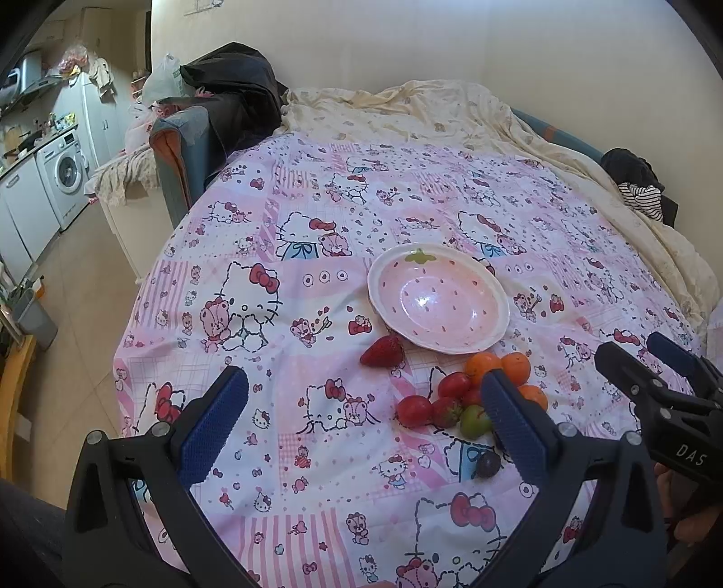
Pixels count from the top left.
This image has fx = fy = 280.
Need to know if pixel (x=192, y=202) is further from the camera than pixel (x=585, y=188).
no
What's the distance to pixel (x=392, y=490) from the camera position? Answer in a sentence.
Looking through the camera, pixel (x=392, y=490) is about 17.6 centimetres away.
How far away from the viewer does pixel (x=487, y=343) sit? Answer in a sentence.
Along the camera's viewing axis, pixel (x=487, y=343) is 30.5 centimetres out.
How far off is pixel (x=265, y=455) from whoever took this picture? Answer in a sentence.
The camera sees pixel (x=265, y=455) at a depth of 20.6 centimetres.
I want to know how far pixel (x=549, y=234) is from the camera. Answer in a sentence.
The estimated depth of pixel (x=549, y=234) from the camera is 50.8 centimetres.
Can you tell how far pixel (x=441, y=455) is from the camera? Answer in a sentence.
From the viewpoint of this photo, pixel (x=441, y=455) is 20.8 centimetres away.
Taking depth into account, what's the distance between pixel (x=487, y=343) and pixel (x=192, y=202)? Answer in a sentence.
Pixel (x=487, y=343) and pixel (x=192, y=202) sit about 56.6 centimetres from each other.
